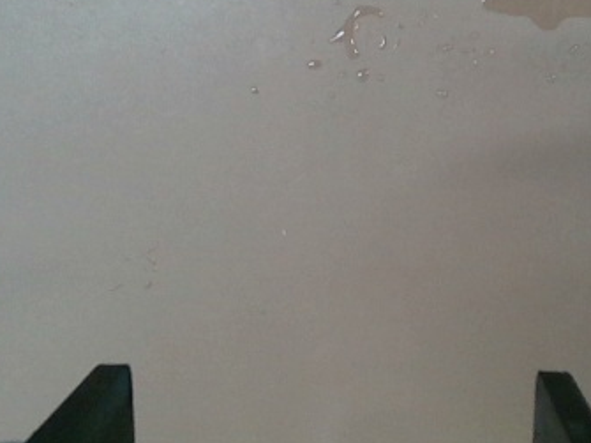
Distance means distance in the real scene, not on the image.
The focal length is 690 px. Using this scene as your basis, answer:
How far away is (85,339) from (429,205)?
1.172ft

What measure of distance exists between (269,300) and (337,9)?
0.914 feet

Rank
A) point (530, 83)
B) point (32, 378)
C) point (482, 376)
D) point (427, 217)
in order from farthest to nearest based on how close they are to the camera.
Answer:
point (32, 378) > point (482, 376) > point (427, 217) > point (530, 83)

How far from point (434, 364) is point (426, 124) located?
0.774ft

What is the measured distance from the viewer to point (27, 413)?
0.738 m

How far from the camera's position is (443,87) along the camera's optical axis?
0.581 m

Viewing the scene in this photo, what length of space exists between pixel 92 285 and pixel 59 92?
184 mm

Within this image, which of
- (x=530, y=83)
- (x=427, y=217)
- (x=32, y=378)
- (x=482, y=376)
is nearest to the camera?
(x=530, y=83)

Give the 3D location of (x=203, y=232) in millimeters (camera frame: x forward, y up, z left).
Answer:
(652, -8, 83)

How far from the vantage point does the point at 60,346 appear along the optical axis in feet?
2.325

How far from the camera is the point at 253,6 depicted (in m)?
0.579

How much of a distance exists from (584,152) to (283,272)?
0.298 meters

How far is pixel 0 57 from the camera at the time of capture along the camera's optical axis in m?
0.621

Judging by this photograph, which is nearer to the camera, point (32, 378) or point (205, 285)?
point (205, 285)

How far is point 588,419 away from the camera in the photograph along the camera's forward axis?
0.408 ft

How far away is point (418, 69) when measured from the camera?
578 millimetres

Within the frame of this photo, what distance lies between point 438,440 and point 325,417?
0.377ft

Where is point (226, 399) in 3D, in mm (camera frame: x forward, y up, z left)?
(706, -173, 65)

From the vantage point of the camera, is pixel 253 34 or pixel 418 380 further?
pixel 418 380

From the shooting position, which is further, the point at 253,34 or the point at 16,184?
the point at 16,184

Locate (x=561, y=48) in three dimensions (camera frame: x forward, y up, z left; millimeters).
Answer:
(557, 148, -229)

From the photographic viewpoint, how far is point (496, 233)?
0.617 metres

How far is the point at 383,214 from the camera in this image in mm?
625
